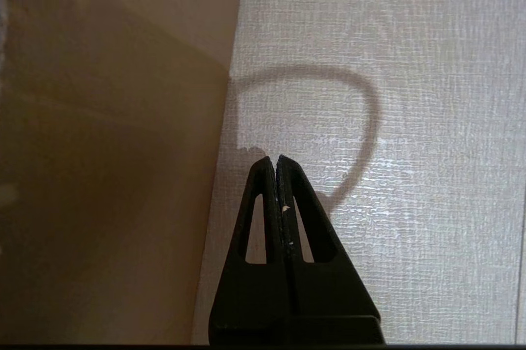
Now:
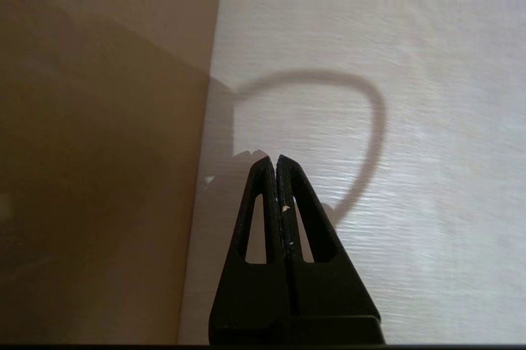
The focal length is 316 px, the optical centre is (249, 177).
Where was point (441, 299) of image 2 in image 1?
[408, 298]
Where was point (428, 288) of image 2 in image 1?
[396, 287]
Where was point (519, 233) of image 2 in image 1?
[483, 238]
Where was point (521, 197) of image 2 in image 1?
[485, 205]
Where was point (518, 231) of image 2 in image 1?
[482, 237]
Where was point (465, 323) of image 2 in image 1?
[430, 321]
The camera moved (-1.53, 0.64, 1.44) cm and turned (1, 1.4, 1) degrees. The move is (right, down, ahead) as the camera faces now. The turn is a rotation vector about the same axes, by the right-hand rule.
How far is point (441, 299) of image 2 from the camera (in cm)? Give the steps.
In image 1: (408, 298)
Lens distortion: small
Corrected for the turn = (408, 298) rotated by (-1, -1.4, -1) degrees = (402, 300)
Shift in x = 402 - 441 = -39 px
Pixels from centre = 402 - 249 = 153 px
Depth = (focal length · move right - pixels from centre · move ahead) / shift = (316 · (-1.53) - 153 · 1.44) / (-39) = (-483.48 - 220.32) / (-39) = -703.8 / (-39) = 18.0 cm
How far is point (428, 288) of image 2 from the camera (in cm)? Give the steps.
In image 1: (396, 287)
Lens distortion: small
Corrected for the turn = (396, 287) rotated by (-1, -1.4, -1) degrees = (390, 289)
Shift in x = 390 - 428 = -38 px
Pixels from centre = 390 - 249 = 141 px
Depth = (focal length · move right - pixels from centre · move ahead) / shift = (316 · (-1.53) - 141 · 1.44) / (-38) = (-483.48 - 203.04) / (-38) = -686.52 / (-38) = 18.1 cm
